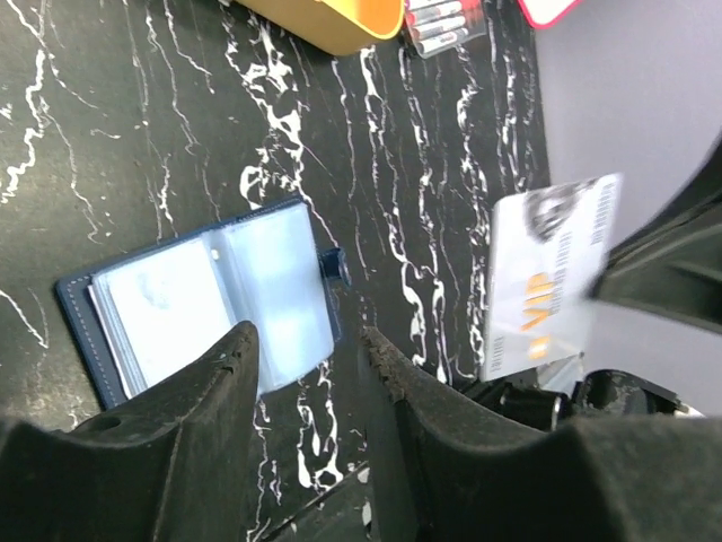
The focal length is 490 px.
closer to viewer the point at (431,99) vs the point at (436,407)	The point at (436,407)
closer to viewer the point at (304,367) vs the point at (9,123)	The point at (9,123)
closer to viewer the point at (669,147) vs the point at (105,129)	The point at (105,129)
